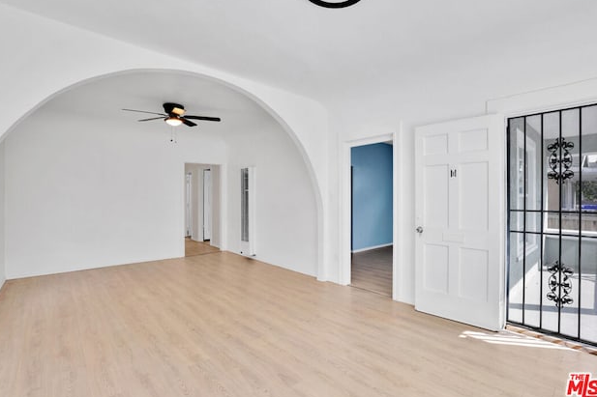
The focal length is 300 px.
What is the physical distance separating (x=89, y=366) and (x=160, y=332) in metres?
0.65

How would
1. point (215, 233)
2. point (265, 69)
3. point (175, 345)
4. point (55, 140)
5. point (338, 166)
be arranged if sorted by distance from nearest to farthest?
point (175, 345), point (265, 69), point (338, 166), point (55, 140), point (215, 233)

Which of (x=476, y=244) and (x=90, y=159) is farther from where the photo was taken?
(x=90, y=159)

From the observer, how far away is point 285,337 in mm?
2822

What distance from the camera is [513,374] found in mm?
2183

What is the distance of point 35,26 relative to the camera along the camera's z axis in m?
2.33

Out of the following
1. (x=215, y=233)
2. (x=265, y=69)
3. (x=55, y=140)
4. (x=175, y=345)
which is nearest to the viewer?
(x=175, y=345)

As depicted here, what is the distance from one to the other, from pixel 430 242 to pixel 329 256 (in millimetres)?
1693

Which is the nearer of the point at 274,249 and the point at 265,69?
the point at 265,69

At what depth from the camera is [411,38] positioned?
264 centimetres

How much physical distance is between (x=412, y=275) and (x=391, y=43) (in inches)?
103

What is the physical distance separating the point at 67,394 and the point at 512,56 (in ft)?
14.9

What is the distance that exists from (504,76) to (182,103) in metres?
4.20

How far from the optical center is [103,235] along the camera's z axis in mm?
5806

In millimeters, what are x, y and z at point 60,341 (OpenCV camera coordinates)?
(-2204, 1327, 2796)

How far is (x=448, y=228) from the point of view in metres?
3.25

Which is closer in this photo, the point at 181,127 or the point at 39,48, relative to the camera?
the point at 39,48

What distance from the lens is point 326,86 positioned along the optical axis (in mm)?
3867

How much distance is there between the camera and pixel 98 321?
3.24m

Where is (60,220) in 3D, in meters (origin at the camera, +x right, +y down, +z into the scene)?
(-4.27, 0.40, 5.42)

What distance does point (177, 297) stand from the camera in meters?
4.00

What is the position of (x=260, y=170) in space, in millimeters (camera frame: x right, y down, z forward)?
(-777, -582, 6198)

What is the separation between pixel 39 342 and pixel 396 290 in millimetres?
3780
